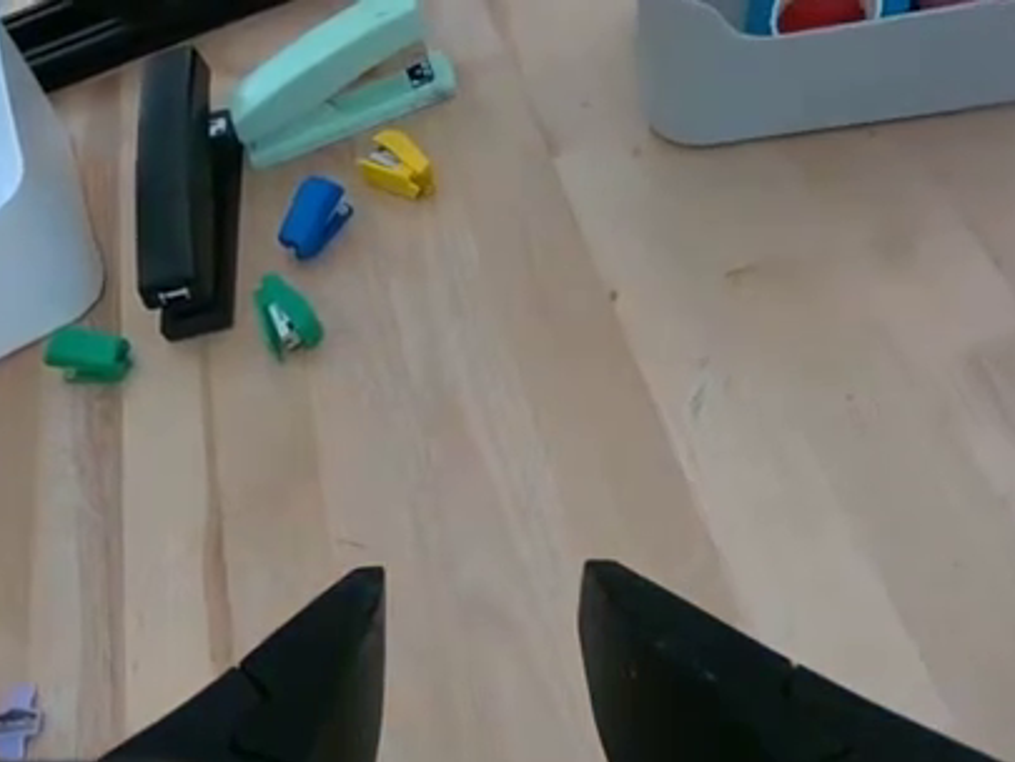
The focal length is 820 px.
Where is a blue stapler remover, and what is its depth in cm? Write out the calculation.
Position in the image: (317, 211)
Edge pixels: (289, 248), (337, 184)
Size in the image = sqrt((337 - 289)^2 + (248 - 184)^2) = 80 px
Actual size ≈ 3.9 cm
Distance = focal length * actual size / size in the image = 820 * 3.9 / 80 = 40.0 cm
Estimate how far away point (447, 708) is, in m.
0.289
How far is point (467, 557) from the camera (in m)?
0.313
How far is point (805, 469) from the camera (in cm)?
29.5
